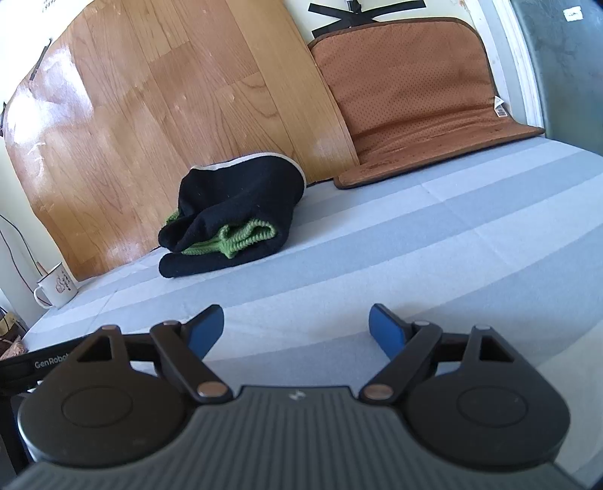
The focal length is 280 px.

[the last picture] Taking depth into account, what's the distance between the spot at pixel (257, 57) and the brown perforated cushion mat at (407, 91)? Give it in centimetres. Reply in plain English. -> Measured in 3D, the distance from the spot at pixel (257, 57) to the brown perforated cushion mat at (407, 91) is 23.9 centimetres.
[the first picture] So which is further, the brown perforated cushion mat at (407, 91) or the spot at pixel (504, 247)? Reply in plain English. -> For the brown perforated cushion mat at (407, 91) versus the spot at pixel (504, 247), the deeper object is the brown perforated cushion mat at (407, 91).
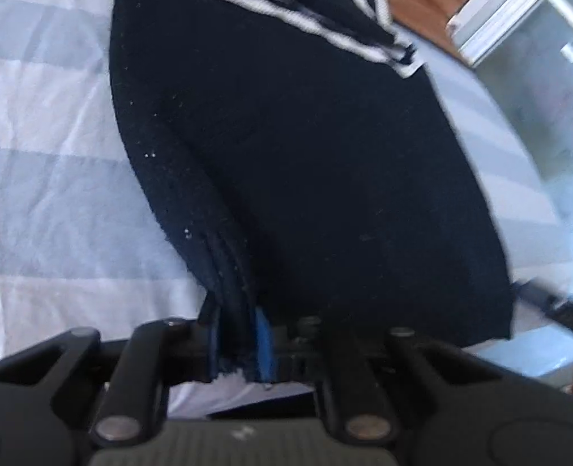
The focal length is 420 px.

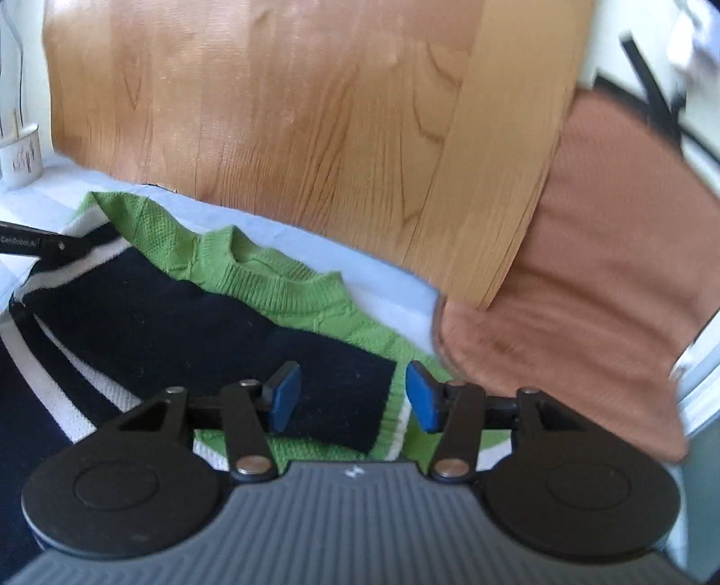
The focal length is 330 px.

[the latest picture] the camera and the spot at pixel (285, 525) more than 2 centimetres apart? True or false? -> true
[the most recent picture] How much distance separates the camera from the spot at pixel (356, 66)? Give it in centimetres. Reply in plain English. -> Relative to the camera, the spot at pixel (356, 66) sits at a depth of 16.5 centimetres.
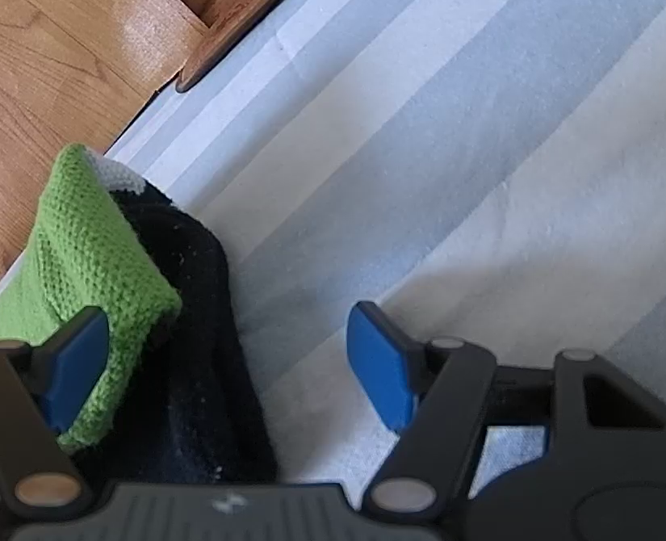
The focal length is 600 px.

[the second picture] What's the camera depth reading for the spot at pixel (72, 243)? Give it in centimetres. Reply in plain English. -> The z-distance from the camera to the spot at pixel (72, 243) is 16.1 centimetres.
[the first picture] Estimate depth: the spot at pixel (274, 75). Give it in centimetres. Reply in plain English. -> The spot at pixel (274, 75) sits 33.3 centimetres from the camera.
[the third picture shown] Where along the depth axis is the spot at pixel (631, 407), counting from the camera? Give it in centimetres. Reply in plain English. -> The depth of the spot at pixel (631, 407) is 19.8 centimetres.
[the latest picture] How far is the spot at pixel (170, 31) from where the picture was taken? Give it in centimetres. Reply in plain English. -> The estimated depth of the spot at pixel (170, 31) from the camera is 43.1 centimetres.
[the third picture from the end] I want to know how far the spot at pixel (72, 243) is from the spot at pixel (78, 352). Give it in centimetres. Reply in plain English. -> From the spot at pixel (72, 243) to the spot at pixel (78, 352) it is 9.3 centimetres.
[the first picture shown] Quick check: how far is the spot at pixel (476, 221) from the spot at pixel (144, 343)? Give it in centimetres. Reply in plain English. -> The 3D distance between the spot at pixel (476, 221) and the spot at pixel (144, 343) comes to 23.0 centimetres.
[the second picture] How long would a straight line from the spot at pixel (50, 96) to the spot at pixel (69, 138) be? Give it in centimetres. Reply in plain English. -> From the spot at pixel (50, 96) to the spot at pixel (69, 138) it is 3.0 centimetres.
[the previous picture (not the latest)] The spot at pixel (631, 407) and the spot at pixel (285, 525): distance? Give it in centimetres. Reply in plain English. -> Straight-line distance, the spot at pixel (631, 407) to the spot at pixel (285, 525): 29.1 centimetres.
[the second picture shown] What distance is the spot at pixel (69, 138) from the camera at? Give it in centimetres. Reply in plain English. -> The spot at pixel (69, 138) is at a depth of 18.3 centimetres.
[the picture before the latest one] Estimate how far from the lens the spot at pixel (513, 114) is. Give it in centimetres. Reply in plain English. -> The camera sees the spot at pixel (513, 114) at a depth of 15.2 centimetres.
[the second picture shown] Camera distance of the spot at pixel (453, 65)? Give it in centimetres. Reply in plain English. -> The depth of the spot at pixel (453, 65) is 70.0 centimetres.
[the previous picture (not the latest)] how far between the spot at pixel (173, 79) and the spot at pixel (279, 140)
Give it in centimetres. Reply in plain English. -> The 3D distance between the spot at pixel (173, 79) and the spot at pixel (279, 140) comes to 12.1 centimetres.
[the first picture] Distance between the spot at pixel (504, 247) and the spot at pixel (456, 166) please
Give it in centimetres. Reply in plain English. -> The real-world distance between the spot at pixel (504, 247) and the spot at pixel (456, 166) is approximately 17.9 centimetres.
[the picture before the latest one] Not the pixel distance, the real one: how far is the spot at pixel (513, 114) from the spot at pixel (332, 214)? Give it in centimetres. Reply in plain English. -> In the real scene, the spot at pixel (513, 114) and the spot at pixel (332, 214) are separated by 13.7 centimetres, point to point.
